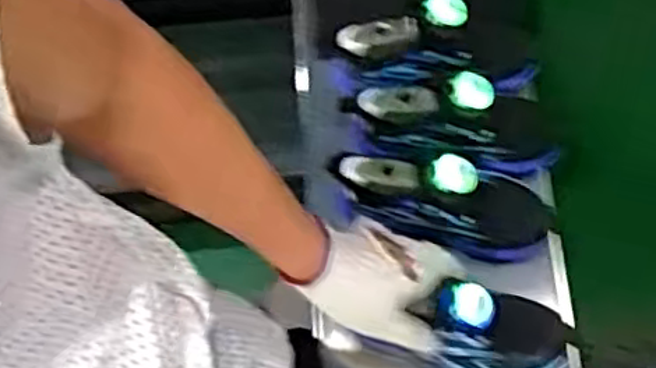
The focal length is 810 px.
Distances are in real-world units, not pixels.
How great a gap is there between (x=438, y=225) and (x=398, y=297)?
0.359 ft

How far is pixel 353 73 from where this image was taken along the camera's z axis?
80.7 centimetres

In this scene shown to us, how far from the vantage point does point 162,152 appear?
0.51m

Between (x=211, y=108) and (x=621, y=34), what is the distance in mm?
643

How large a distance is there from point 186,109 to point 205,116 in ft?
0.06

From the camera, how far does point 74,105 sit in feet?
1.36

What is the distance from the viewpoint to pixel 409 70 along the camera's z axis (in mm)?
785

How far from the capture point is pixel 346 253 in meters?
0.63

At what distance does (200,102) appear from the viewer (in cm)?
49.2

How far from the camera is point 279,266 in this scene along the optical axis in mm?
610

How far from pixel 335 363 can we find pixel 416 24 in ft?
1.19

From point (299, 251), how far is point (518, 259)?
0.25 meters

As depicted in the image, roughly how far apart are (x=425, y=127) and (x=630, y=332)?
0.925 ft

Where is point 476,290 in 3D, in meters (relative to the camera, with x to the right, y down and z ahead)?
(0.122, 0.088, 0.657)

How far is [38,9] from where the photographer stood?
36.5cm

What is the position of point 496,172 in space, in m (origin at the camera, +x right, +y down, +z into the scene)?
(0.163, -0.012, 0.774)

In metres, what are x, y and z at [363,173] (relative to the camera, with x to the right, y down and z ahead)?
(0.033, -0.009, 0.727)

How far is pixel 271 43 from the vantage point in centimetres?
141.2
